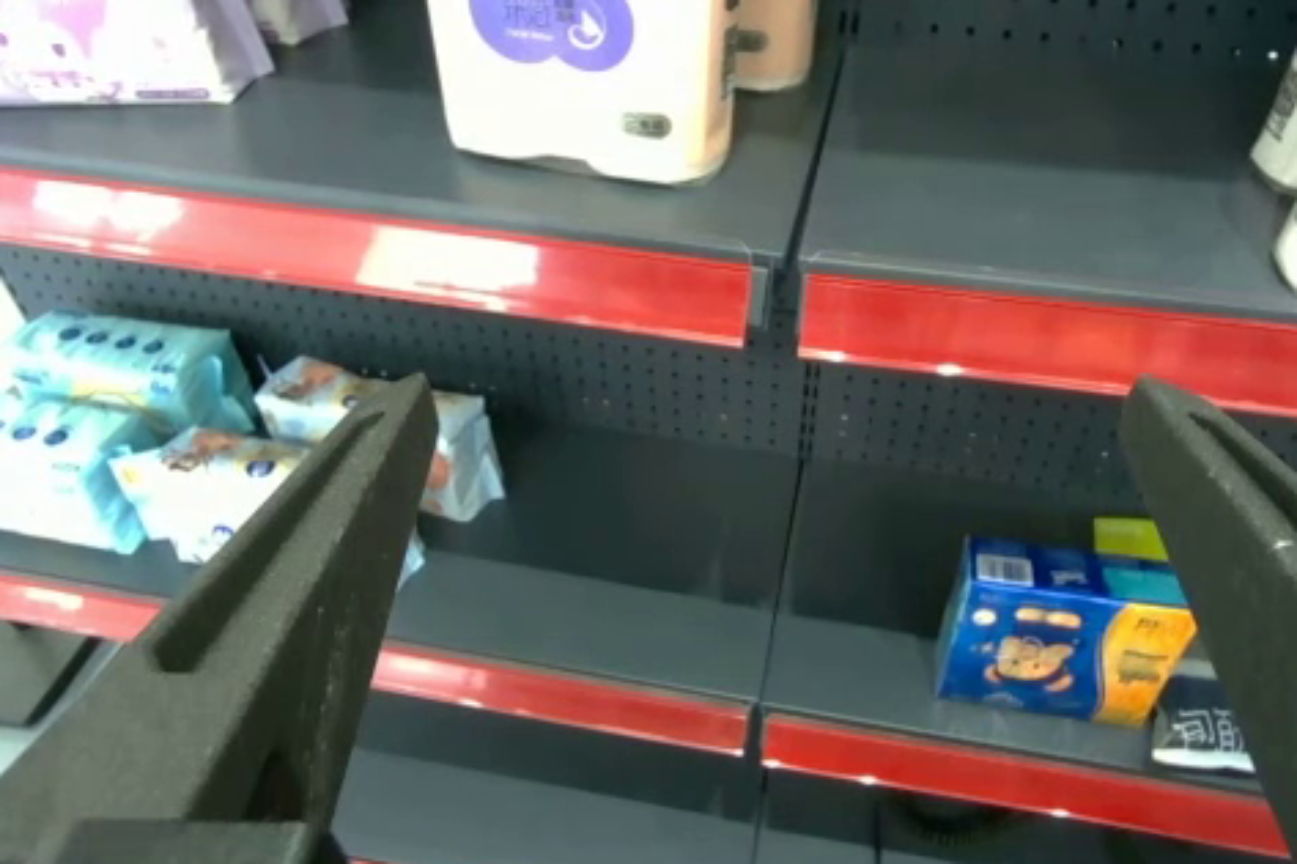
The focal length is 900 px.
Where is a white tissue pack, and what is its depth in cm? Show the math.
Position in the image: (582, 17)
Opposite edges: (437, 58), (733, 58)
Apparent size = 733 - 437 = 296 px
True size ≈ 14.8 cm
Depth = focal length · true size / apparent size = 900 · 14.8 / 296 = 45.0 cm
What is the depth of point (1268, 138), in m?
0.471
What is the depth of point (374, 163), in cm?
46.2
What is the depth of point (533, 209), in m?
0.431
